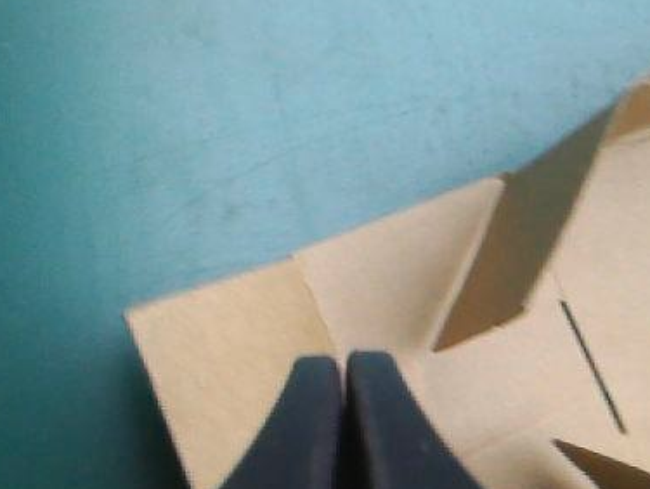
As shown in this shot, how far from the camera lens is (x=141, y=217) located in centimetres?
34.5

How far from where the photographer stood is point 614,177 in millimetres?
392

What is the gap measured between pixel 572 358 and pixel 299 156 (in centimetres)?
14.6

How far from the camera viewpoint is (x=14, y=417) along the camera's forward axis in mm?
323

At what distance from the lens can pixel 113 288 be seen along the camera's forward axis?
1.109 ft

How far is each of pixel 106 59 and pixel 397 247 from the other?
14.5 cm

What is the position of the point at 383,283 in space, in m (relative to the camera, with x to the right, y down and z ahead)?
(0.025, 0.016, 0.359)

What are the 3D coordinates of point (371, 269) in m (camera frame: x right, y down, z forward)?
(0.020, 0.010, 0.359)

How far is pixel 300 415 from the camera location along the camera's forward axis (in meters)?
0.098

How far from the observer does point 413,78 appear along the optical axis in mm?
386

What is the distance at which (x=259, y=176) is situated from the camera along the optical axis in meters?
0.360

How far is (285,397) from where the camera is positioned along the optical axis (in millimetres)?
103

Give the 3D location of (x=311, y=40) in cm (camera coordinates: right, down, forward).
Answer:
(-0.6, -9.1, 37.8)

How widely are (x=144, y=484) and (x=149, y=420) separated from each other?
0.023 metres

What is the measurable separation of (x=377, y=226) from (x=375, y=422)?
0.268 m

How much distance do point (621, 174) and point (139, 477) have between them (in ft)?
0.807

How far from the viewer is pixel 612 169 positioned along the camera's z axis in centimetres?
39.2
